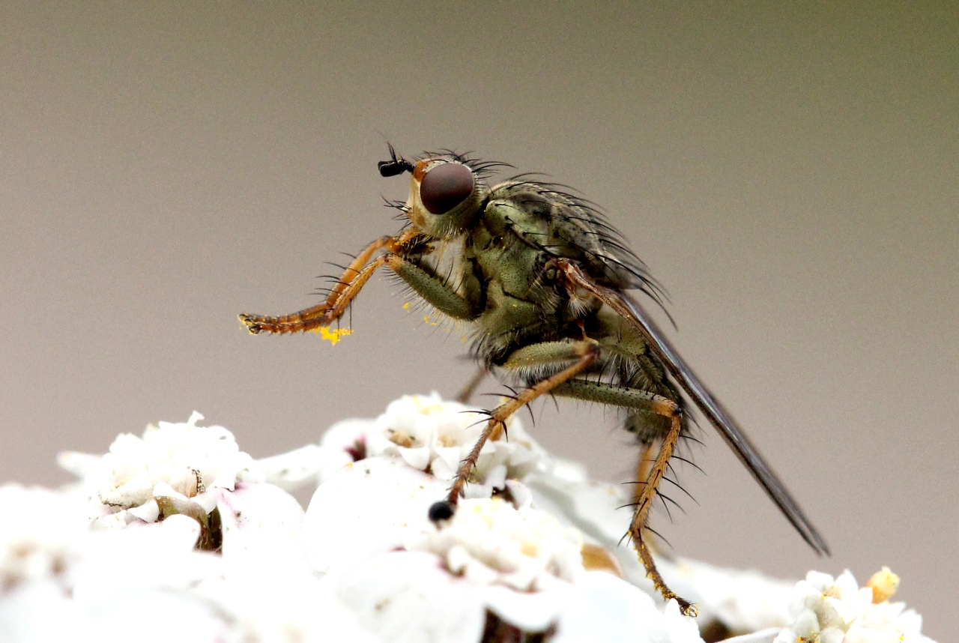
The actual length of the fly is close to 10 millimetres.
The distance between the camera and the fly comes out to 27 millimetres.
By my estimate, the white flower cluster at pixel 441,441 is 24 millimetres from the camera.
